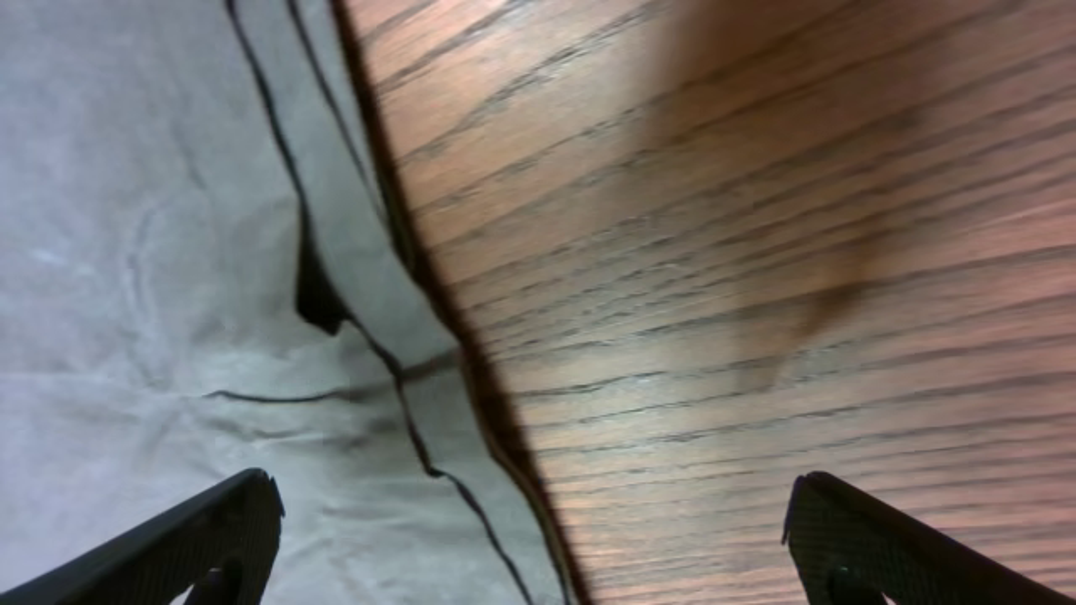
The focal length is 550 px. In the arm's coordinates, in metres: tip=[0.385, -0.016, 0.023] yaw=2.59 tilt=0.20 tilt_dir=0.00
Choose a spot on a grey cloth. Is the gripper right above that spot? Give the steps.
Grey cloth: at (185, 136)
Spot straight below the gripper: (557, 387)
Offset right in the image ≈ -0.076 m
Offset up in the image ≈ 0.051 m
Image right, in the arm's axes = (cos(yaw), sin(yaw)) = (cos(2.59), sin(2.59)) = (-0.852, 0.524)
Image up, in the arm's axes = (-sin(yaw), cos(yaw)) = (-0.524, -0.852)
Move = offset right * image right + offset up * image up = -0.076 * (-0.852, 0.524) + 0.051 * (-0.524, -0.852) = (0.038, -0.083) m
Target = tip + move = (0.385, -0.016) + (0.038, -0.083) = (0.423, -0.099) m
Length of the move = sqrt(0.038^2 + (-0.083)^2) = 0.091 m
Lined up (within 0.02 m)? 0.091 >= 0.02, so no
